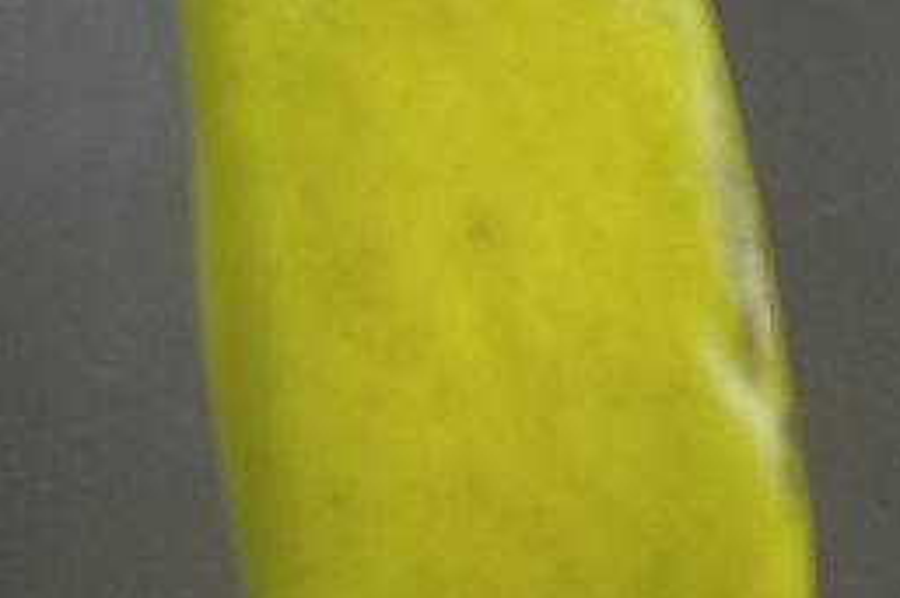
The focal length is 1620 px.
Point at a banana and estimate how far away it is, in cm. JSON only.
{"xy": [506, 410], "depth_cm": 11.9}
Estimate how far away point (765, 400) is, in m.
0.123
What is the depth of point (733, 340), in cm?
12.3
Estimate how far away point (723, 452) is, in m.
0.120
